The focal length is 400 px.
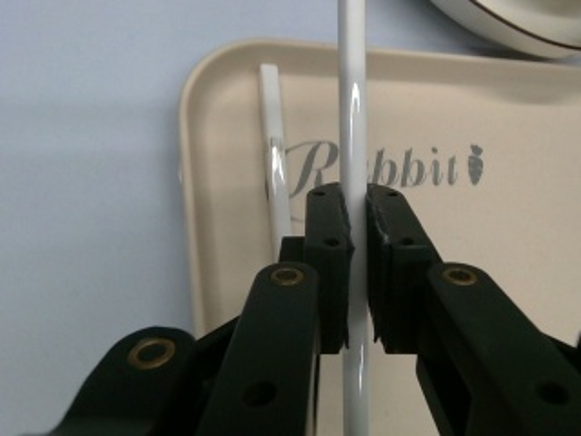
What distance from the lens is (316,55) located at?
15.3 centimetres

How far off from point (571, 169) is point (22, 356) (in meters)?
0.23

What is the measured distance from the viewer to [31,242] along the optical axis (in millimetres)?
122

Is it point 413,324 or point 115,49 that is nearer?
point 413,324

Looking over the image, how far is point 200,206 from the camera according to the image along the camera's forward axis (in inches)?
5.20

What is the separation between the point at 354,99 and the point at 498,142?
0.361 ft

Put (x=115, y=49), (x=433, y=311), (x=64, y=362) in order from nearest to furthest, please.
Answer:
(x=433, y=311) < (x=64, y=362) < (x=115, y=49)

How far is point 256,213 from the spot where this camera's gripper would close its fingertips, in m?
0.04

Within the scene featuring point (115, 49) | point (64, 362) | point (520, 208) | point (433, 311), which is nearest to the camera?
point (433, 311)

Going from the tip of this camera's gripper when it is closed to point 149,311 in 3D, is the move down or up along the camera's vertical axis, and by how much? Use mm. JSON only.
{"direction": "down", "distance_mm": 21}

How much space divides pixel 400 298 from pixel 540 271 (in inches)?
4.83

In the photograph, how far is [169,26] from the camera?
15.5 centimetres

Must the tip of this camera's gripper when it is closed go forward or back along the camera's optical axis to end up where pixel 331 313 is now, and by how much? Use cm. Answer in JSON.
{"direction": "back", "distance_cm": 3.4}

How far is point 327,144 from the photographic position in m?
0.15

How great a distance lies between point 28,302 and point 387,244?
0.10 meters

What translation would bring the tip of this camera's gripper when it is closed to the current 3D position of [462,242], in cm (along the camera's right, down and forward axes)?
(5.0, 0.3, 4.4)

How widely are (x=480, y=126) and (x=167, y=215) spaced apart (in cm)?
14.0

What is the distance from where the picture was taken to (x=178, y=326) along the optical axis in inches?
4.98

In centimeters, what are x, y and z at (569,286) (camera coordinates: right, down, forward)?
(12.5, 3.1, 16.5)

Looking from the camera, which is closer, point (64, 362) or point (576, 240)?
point (64, 362)

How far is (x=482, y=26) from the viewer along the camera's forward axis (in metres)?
0.17

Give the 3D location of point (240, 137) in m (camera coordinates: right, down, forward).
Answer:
(-0.017, -0.029, 0.143)

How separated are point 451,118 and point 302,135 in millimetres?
72

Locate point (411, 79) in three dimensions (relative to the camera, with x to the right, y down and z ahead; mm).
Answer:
(54, -62, 170)

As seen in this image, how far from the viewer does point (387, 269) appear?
7.9 cm

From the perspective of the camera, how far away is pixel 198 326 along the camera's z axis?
0.373 feet
